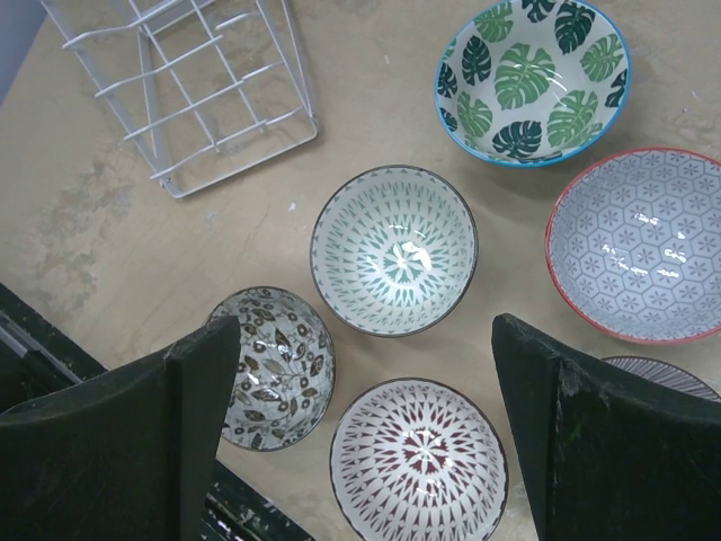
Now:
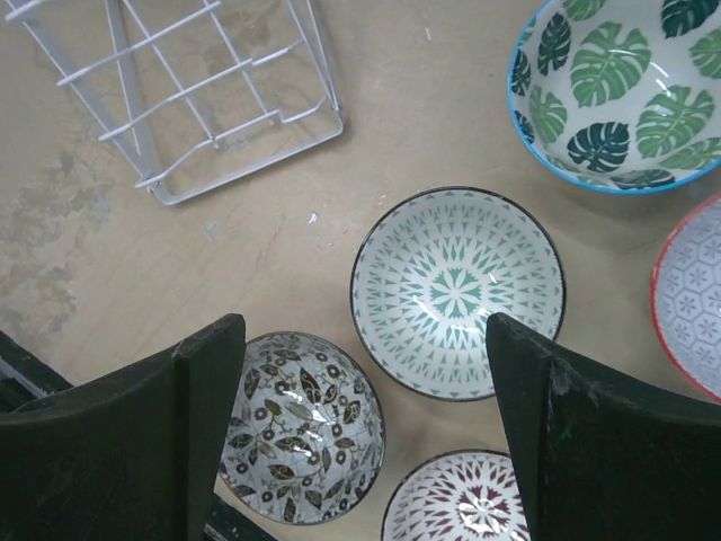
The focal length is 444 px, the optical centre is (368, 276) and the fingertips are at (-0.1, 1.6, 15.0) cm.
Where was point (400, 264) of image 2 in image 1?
[357, 237]
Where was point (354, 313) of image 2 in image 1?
[313, 268]
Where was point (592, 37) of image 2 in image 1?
[508, 56]
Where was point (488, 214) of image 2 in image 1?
[422, 189]
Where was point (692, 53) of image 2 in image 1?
[582, 64]
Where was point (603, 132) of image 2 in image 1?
[521, 128]
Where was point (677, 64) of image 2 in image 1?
[574, 74]
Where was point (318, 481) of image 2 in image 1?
[284, 423]
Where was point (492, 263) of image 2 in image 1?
[433, 235]
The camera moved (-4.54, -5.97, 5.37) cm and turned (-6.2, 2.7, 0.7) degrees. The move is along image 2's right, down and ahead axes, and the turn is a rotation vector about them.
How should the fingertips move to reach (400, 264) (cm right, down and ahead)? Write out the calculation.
In image 1: (357, 237)
Lens distortion: small
Corrected for the turn = (357, 237) rotated by (6.2, -2.7, -0.7) degrees = (335, 188)
Shift in y = 188 − 264 = -76 px
Pixels from centre = 188 − 276 = -88 px
Depth = (focal length × move down − pixels from centre × move ahead) / shift = (444 × (-5.97) − (-88) × 5.37) / (-76) = (-2650.68 − (-472.56)) / (-76) = -2178.12 / (-76) = 28.7 cm
Right of the camera = (x − centre x) × depth / focal length = (400 − 368) × 28.7 / 444 = 2.1 cm
Down from the camera = (y − centre y) × depth / focal length = (264 − 276) × 28.7 / 444 = -0.8 cm
From the fingertips = (right, down, depth) − fingertips = (2.1, -0.8, 28.7) − (-0.1, 1.6, 15.0) = (2.2, -2.4, 13.7) cm
Is that point where the fingertips would close? no
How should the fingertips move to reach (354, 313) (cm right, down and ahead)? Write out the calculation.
In image 1: (313, 268)
Lens distortion: small
Corrected for the turn = (313, 268) rotated by (6.2, -2.7, -0.7) degrees = (291, 220)
Shift in y = 220 − 313 = -93 px
Pixels from centre = 220 − 276 = -56 px
Depth = (focal length × move down − pixels from centre × move ahead) / shift = (444 × (-5.97) − (-56) × 5.37) / (-93) = (-2650.68 − (-300.72)) / (-93) = -2349.96 / (-93) = 25.3 cm
Right of the camera = (x − centre x) × depth / focal length = (354 − 368) × 25.3 / 444 = -0.8 cm
Down from the camera = (y − centre y) × depth / focal length = (313 − 276) × 25.3 / 444 = 2.1 cm
From the fingertips = (right, down, depth) − fingertips = (-0.8, 2.1, 25.3) − (-0.1, 1.6, 15.0) = (-0.7, 0.5, 10.3) cm
Is that point where the fingertips would close? no
